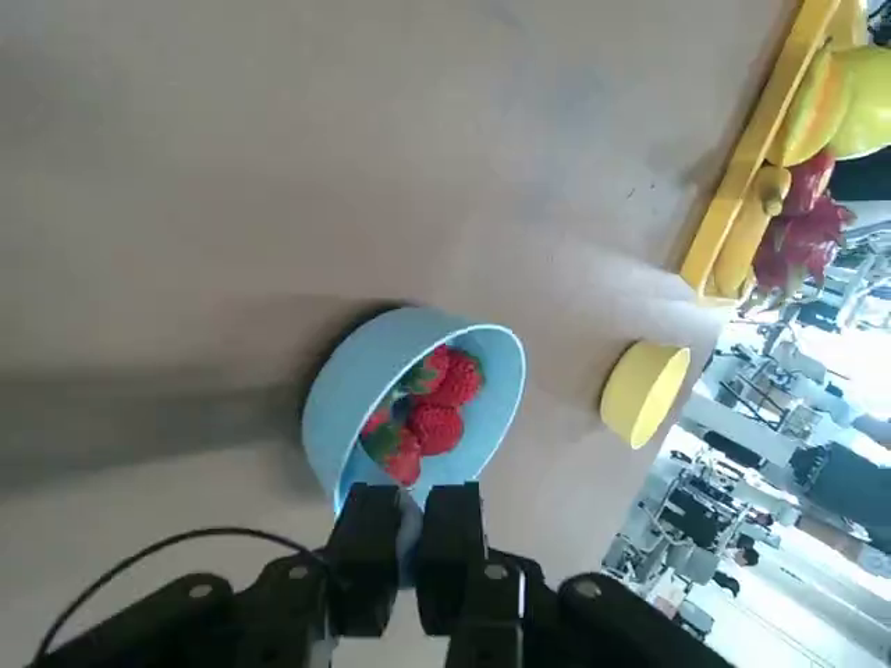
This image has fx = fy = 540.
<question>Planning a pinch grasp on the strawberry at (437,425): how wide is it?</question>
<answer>25 mm.</answer>
